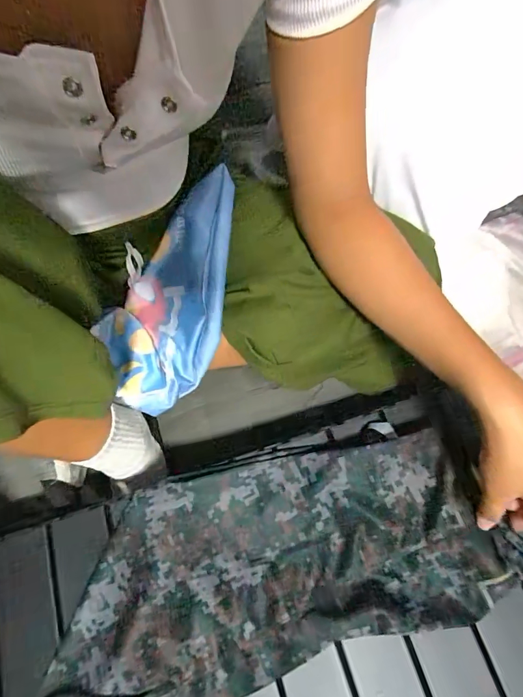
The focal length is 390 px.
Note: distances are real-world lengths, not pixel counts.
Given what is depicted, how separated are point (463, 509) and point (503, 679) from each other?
139mm

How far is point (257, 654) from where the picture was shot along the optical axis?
32.9cm

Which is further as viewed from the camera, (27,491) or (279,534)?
(27,491)

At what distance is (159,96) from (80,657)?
0.442 meters

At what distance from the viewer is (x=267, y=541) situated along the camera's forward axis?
369 millimetres

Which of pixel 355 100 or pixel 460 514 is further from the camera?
pixel 460 514

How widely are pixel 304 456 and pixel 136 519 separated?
0.170 m

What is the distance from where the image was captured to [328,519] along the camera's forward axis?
37.1cm

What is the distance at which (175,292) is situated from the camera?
465 millimetres

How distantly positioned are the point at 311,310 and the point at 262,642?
0.977 ft

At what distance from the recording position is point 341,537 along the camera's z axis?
36.4 cm

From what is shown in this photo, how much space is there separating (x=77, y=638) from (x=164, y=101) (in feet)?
1.412

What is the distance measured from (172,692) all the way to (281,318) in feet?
1.115

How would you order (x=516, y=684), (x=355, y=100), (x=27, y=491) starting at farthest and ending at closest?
(x=27, y=491) > (x=516, y=684) > (x=355, y=100)

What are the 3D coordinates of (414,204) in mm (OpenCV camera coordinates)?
(160, -151, 409)

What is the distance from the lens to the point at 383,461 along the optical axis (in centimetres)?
36.7

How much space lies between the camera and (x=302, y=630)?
0.333 meters

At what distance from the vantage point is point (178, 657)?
33.4 cm

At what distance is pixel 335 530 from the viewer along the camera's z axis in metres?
0.367

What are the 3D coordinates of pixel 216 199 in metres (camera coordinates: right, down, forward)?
(-0.049, -0.162, 0.426)

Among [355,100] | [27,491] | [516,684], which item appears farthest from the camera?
[27,491]

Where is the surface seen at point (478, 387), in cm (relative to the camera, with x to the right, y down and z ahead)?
(16.0, 2.8, 28.8)
